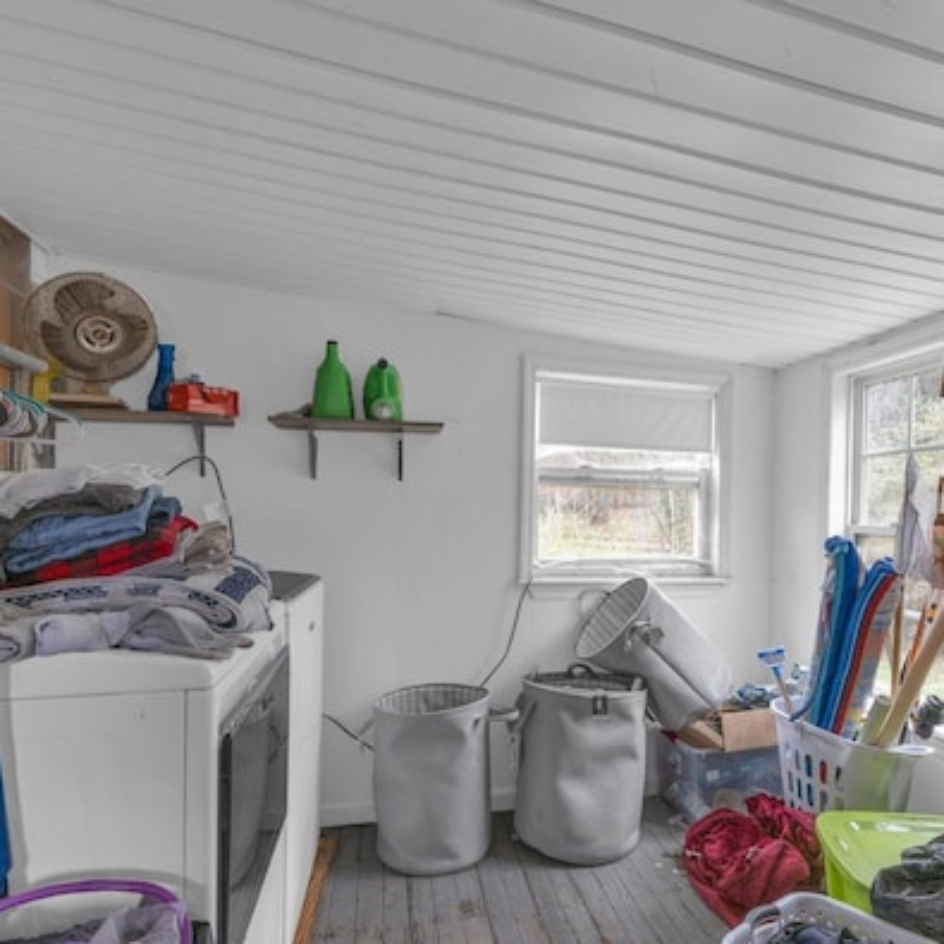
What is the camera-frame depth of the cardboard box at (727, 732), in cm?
262.9
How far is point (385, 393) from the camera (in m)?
2.56
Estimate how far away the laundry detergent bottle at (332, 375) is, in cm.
250.8
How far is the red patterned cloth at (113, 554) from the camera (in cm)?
120.7
